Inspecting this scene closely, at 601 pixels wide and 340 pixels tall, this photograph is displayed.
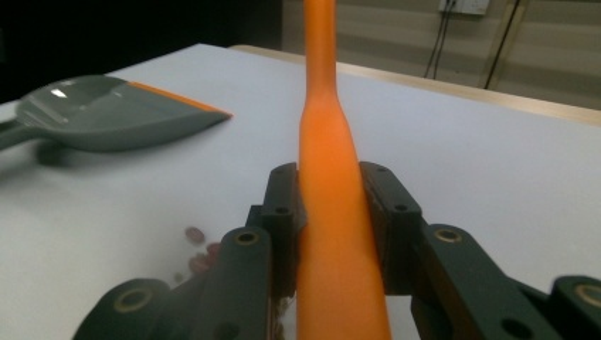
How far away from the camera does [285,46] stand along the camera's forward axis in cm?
152.3

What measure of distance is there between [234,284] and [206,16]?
3.657ft

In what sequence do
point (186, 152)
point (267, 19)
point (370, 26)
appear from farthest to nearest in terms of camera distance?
point (370, 26) → point (267, 19) → point (186, 152)

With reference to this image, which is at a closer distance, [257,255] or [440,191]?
[257,255]

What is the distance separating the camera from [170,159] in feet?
0.879

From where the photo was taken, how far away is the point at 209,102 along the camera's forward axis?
1.186 feet

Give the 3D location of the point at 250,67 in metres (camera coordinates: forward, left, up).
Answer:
(0.459, 0.074, 0.152)

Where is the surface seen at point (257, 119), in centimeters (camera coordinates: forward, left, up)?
(32.5, 4.5, 5.2)

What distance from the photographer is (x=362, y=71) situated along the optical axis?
0.495 m

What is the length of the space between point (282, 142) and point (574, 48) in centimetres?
134.8

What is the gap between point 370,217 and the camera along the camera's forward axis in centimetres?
8.8

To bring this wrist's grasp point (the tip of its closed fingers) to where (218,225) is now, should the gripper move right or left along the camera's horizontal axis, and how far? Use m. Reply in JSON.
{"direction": "left", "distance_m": 0.062}

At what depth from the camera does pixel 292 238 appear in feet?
0.255

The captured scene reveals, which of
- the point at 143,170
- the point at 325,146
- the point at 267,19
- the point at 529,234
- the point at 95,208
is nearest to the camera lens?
the point at 325,146

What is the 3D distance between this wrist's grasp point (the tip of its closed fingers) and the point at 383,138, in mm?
195

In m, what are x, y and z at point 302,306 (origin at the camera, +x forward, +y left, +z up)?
(0.073, -0.001, -0.033)

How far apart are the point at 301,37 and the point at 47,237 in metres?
1.529

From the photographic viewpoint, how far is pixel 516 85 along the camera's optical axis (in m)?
1.243

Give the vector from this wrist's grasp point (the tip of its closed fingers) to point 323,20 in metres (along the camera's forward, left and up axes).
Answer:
(0.007, 0.000, 0.064)

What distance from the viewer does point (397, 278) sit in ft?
0.261

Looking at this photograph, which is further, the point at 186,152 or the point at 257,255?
the point at 186,152

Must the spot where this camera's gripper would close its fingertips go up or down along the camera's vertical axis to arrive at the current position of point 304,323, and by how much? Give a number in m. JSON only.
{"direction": "down", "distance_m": 0.029}

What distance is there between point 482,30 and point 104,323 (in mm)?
1484

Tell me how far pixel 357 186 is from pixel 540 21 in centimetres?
143.5

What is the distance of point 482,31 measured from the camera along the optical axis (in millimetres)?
1200

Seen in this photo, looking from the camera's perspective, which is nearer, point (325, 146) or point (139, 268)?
point (325, 146)

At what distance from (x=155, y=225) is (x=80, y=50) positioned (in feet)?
2.493
